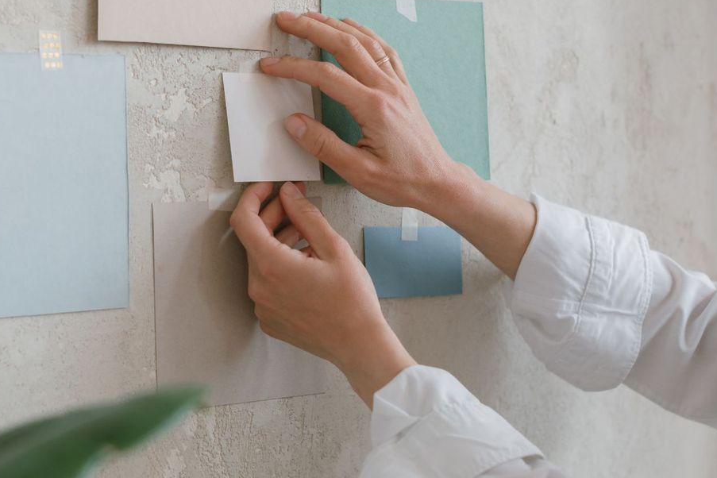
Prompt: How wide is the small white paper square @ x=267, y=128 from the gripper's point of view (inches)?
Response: Around 3.2 in

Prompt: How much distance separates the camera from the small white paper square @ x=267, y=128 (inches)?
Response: Around 23.8 in

